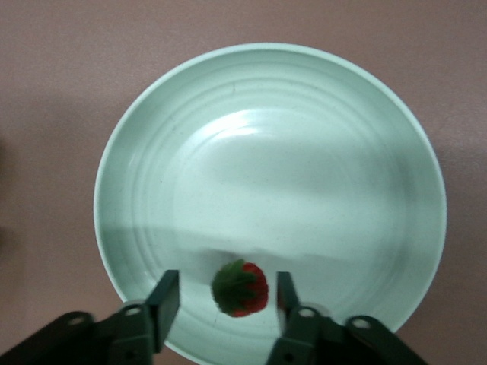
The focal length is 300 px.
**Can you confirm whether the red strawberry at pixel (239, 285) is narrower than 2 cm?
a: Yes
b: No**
b

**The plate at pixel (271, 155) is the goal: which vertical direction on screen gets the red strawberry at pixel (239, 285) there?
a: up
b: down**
a

